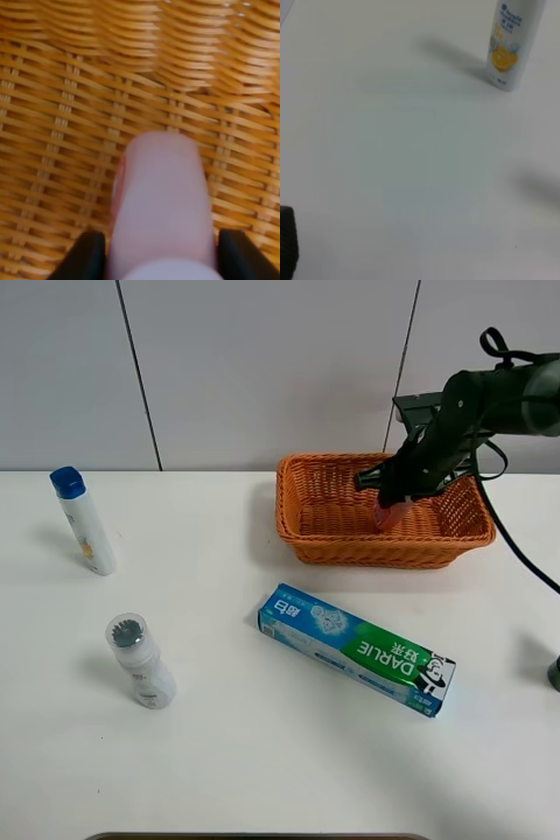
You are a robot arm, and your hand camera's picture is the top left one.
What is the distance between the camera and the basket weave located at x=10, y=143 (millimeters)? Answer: 189 millimeters
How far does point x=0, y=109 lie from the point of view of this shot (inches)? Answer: 7.5 inches
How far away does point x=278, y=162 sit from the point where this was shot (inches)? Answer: 7.3 inches
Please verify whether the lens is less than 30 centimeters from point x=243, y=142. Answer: Yep
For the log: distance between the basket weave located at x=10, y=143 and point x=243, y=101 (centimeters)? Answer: 9.8 centimeters
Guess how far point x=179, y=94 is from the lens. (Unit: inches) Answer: 7.4 inches
